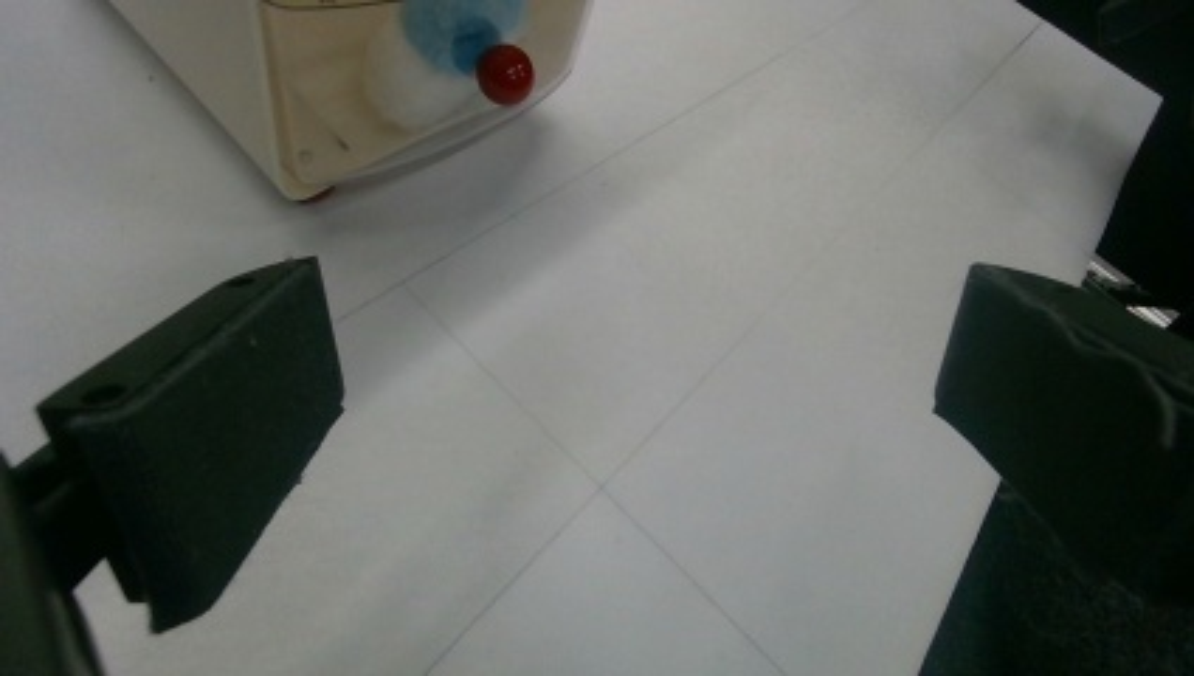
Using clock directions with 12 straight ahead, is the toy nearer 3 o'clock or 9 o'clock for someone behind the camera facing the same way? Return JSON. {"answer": "9 o'clock"}
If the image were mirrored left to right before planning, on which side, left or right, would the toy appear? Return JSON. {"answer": "right"}
